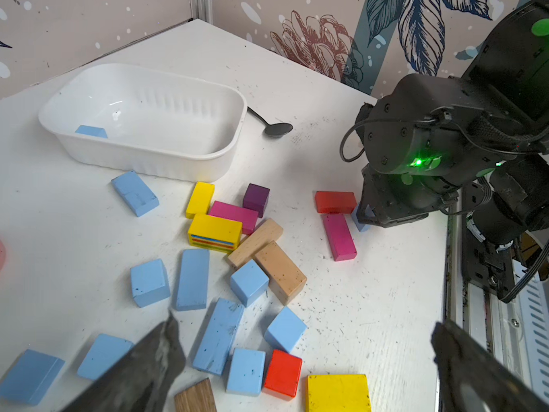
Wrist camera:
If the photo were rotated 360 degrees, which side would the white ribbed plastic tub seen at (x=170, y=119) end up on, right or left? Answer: left
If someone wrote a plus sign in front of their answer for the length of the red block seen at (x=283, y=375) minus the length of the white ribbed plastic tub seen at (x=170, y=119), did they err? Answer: yes
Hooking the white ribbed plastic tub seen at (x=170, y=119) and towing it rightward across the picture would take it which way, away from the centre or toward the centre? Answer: toward the centre
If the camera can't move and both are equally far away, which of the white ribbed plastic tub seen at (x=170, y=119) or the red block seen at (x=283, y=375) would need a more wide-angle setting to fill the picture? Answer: the white ribbed plastic tub
